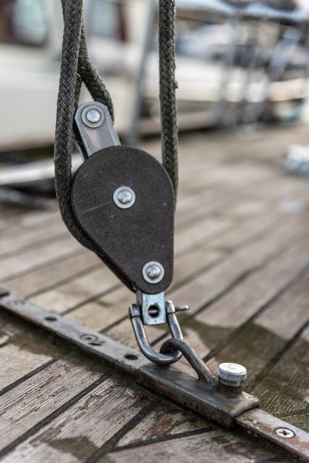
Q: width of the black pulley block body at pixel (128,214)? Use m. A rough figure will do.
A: 0.05 meters
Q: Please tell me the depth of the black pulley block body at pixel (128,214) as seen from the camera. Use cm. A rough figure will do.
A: 52 centimeters
